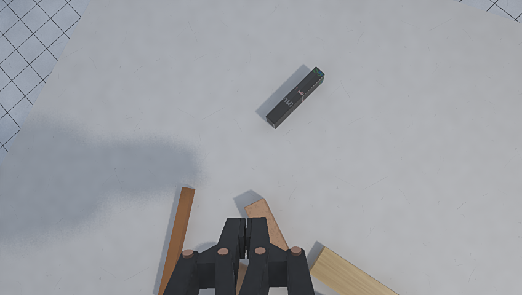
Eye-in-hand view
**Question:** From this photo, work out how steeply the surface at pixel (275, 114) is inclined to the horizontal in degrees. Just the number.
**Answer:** 0

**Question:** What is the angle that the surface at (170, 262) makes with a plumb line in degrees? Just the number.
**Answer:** 90

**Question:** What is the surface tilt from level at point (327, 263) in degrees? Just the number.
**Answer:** 0

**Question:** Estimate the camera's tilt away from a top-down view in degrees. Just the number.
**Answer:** 11

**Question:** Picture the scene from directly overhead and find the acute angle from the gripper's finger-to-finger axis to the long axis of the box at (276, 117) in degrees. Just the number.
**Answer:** 43

